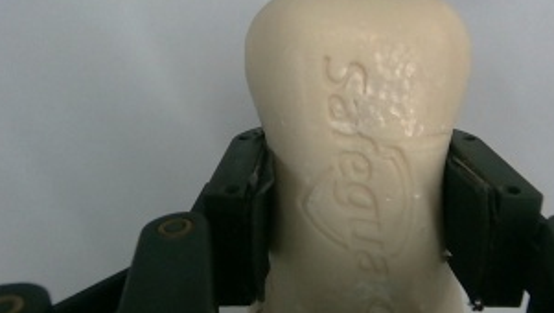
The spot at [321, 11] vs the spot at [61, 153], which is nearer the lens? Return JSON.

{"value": "spot at [321, 11]"}

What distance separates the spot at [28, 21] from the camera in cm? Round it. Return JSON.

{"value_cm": 17}

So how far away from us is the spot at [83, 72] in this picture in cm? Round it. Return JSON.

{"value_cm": 17}

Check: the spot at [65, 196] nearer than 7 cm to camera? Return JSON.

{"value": false}

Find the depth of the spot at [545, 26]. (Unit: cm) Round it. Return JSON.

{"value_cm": 17}

